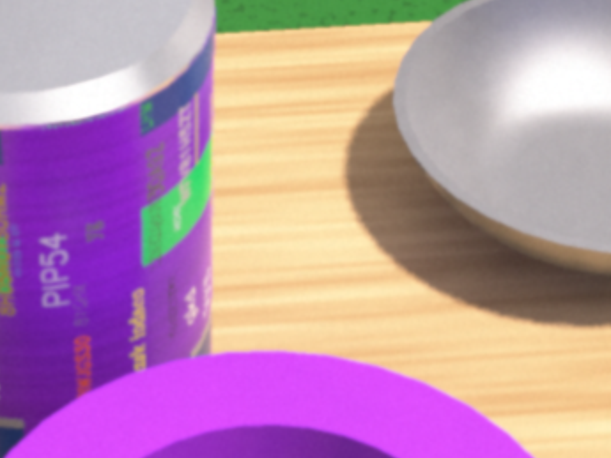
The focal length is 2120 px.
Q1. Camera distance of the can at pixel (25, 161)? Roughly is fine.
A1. 38 cm

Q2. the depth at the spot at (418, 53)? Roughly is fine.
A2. 53 cm

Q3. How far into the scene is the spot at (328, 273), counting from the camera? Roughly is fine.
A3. 51 cm

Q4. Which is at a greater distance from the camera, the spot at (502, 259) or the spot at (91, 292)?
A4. The spot at (502, 259)

